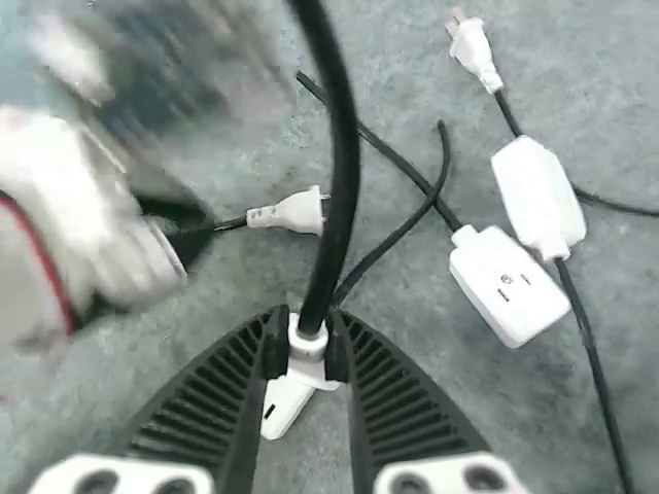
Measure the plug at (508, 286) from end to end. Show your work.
Physical span ≈ 5.7 cm
Edge pixels: (462, 228), (542, 330)
Span in pixels = √((542 - 462)² + (330 - 228)²) = 130 px
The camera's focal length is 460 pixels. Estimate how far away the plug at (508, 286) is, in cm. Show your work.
Depth = focal length × physical span / span in pixels = 460 × 5.7 / 130 = 20.2 cm
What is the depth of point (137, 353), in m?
0.23
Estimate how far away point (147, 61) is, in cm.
10.1
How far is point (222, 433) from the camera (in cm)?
8.6
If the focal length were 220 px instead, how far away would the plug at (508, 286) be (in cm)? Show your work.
Depth = focal length × physical span / span in pixels = 220 × 5.7 / 130 = 9.6 cm
